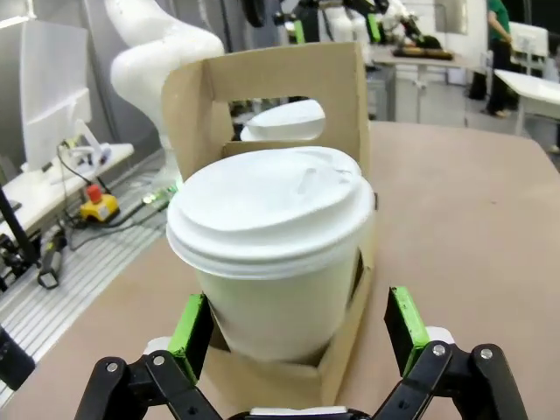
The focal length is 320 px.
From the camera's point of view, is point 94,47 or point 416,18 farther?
point 94,47

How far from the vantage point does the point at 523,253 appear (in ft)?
0.938

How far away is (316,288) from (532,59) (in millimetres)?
5287

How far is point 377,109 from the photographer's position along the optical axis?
2.105 meters

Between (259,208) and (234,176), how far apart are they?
0.031 m

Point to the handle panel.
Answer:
(350, 95)

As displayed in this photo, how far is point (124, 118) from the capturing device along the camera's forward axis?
2.971m

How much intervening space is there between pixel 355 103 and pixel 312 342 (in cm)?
12.0

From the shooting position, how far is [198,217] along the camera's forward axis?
114 millimetres

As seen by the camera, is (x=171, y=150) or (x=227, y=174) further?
(x=171, y=150)

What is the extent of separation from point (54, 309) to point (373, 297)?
1.924 feet

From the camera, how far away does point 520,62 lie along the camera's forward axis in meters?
3.201

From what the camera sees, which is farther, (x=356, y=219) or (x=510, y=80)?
(x=510, y=80)

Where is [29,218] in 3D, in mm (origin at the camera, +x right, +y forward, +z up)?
(-637, 634, -2)

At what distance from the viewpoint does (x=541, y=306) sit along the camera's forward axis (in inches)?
8.81

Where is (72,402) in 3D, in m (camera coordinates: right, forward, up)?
(-0.190, 0.211, -0.170)

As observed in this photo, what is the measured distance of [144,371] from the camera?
9.5 cm

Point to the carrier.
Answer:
(345, 355)

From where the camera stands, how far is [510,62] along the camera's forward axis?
2933mm
